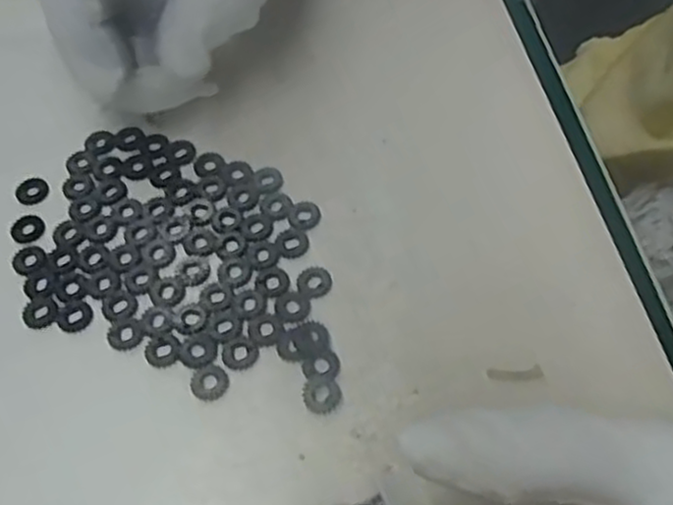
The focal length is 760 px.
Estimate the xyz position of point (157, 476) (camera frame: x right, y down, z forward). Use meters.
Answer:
(-0.048, 0.060, 0.205)

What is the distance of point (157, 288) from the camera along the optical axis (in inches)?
9.28

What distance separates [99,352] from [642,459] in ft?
0.494

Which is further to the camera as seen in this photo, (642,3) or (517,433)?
(642,3)

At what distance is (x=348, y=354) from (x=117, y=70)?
0.119 meters

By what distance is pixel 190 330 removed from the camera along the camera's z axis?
22.7 centimetres

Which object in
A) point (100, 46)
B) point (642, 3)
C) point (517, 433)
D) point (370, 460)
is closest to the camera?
point (517, 433)

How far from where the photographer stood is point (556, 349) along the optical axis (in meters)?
0.216

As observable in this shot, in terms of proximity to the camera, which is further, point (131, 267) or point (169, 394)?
point (131, 267)

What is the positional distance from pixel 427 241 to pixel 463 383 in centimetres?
4.8

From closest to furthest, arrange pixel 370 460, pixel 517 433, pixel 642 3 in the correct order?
pixel 517 433, pixel 370 460, pixel 642 3

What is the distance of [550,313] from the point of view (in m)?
0.223

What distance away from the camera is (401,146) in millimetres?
260

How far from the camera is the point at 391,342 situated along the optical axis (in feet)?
0.726

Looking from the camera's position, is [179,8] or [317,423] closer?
[317,423]

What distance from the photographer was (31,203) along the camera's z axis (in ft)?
0.843

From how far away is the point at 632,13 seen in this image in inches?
75.69

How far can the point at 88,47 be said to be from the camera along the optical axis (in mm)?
238

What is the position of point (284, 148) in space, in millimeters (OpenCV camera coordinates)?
(-18, -36, 265)

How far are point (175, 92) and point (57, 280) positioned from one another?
2.95 inches

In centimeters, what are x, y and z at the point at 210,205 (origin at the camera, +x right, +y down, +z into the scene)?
(-4.2, -1.6, 25.2)

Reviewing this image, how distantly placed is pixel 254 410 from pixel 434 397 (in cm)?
5.1
